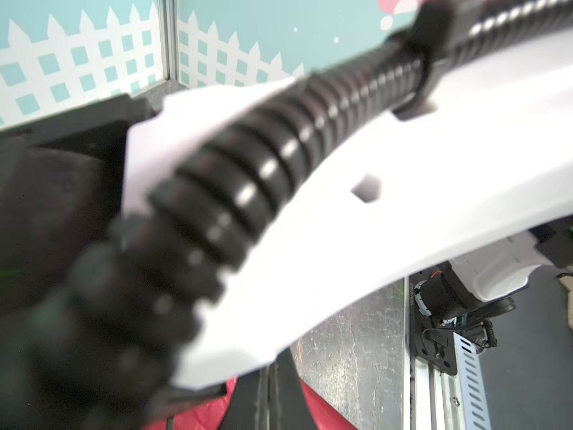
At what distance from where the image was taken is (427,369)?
1.276ft

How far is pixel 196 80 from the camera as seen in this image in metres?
0.680

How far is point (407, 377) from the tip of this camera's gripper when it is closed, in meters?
0.372

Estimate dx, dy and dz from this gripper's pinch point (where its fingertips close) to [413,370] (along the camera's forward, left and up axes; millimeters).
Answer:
(288, -196, -169)

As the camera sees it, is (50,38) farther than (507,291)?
Yes

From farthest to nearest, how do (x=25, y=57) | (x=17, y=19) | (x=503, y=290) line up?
1. (x=25, y=57)
2. (x=17, y=19)
3. (x=503, y=290)

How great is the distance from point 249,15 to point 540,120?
640mm

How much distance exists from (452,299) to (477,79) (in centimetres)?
41.0

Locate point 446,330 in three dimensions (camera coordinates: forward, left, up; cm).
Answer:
(42.3, -26.1, -17.7)

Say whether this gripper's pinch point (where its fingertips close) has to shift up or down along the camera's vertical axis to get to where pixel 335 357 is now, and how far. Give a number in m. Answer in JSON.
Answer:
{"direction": "down", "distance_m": 0.140}

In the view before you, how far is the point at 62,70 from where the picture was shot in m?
0.422

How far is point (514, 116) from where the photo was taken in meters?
0.061

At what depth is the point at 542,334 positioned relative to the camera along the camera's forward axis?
49.6 cm

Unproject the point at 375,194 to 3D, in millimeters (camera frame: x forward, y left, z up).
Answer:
(55, -19, 4)

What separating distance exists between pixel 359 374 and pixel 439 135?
0.372 metres

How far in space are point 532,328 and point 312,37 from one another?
2.275 ft

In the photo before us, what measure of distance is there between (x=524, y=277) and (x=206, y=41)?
746 mm

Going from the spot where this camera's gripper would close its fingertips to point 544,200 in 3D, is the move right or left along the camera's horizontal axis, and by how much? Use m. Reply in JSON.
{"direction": "right", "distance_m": 0.066}

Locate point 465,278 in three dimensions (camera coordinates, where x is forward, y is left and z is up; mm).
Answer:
(350, -242, -80)

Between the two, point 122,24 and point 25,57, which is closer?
point 25,57

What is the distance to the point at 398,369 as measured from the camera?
0.372 meters

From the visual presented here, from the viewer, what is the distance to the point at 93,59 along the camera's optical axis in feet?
1.522

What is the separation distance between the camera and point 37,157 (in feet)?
0.172

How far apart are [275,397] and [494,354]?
542mm

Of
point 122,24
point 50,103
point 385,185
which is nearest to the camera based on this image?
point 385,185

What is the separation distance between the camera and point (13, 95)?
368mm

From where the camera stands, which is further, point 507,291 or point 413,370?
point 413,370
